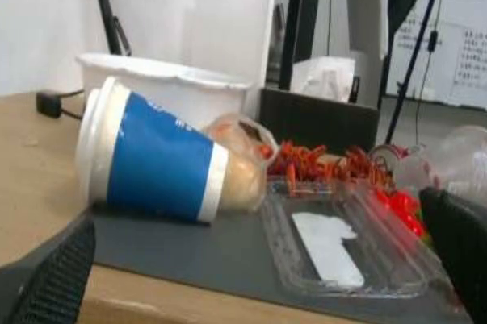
How much length does the blue paper cup have?
12.3 centimeters
what is distance of the blue paper cup to the camera
32.3 centimeters
